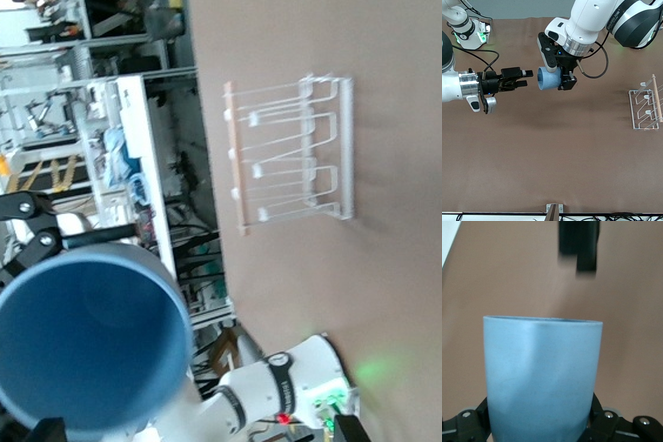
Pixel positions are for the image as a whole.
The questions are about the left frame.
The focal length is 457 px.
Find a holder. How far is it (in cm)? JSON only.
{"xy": [292, 168], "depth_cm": 92.3}
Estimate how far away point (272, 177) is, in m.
1.00
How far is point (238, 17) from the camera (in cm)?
102.2
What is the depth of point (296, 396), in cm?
90.7
